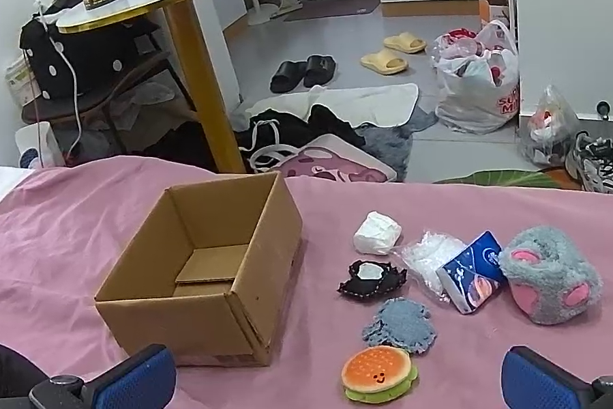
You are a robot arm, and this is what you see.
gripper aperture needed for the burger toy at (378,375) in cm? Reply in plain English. From the image, the width of the burger toy at (378,375) is estimated at 6.4 cm.
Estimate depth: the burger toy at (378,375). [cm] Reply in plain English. In camera coordinates, the burger toy at (378,375) has a depth of 40.2 cm.
